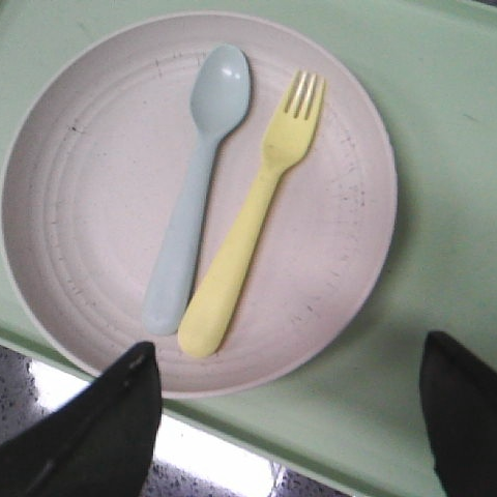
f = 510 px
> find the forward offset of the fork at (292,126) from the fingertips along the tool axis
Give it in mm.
186 millimeters
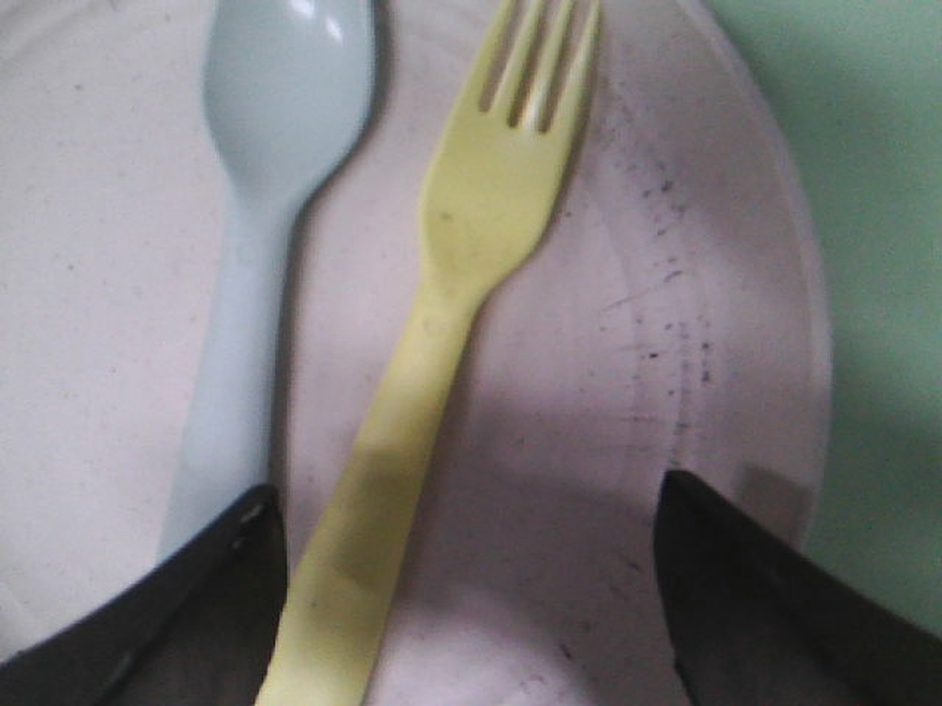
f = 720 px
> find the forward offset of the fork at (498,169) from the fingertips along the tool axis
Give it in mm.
47 millimeters
